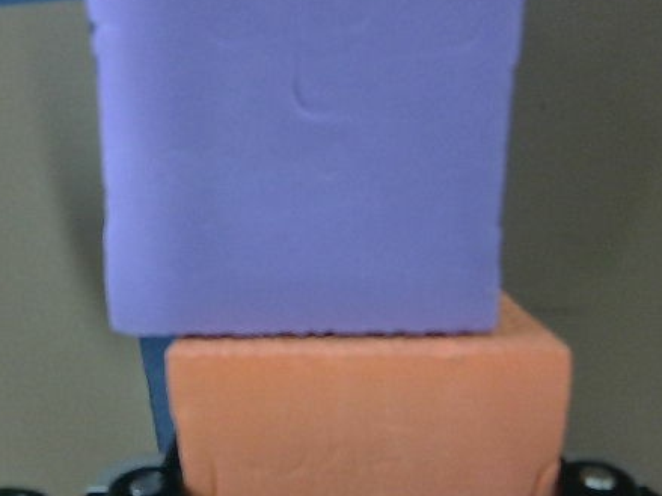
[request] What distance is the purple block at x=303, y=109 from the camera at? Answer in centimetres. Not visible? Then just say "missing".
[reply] About 9.5 centimetres
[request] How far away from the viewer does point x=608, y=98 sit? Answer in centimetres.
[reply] About 15.9 centimetres
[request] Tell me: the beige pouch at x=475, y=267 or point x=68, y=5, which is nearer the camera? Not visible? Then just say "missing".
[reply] missing
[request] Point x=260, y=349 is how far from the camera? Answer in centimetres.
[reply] About 10.1 centimetres
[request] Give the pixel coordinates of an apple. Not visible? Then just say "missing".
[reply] missing
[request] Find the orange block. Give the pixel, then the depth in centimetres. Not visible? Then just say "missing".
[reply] x=364, y=462, 10.5 centimetres
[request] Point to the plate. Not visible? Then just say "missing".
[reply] missing
